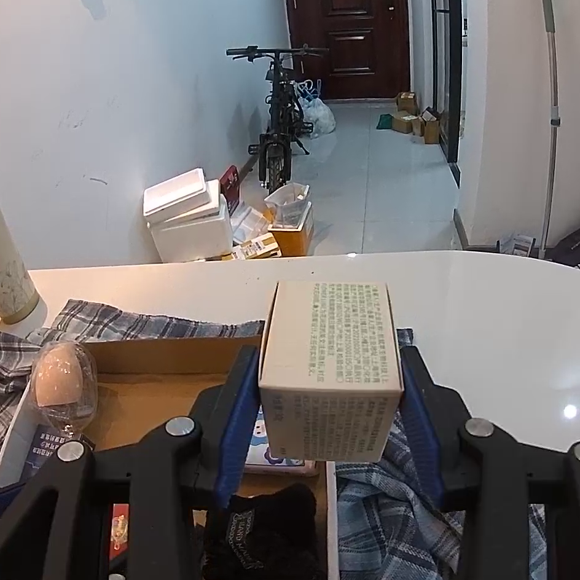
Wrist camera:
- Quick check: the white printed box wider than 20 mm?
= yep
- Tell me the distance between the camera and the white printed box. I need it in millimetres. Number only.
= 107
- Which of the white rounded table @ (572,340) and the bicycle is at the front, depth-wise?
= white rounded table
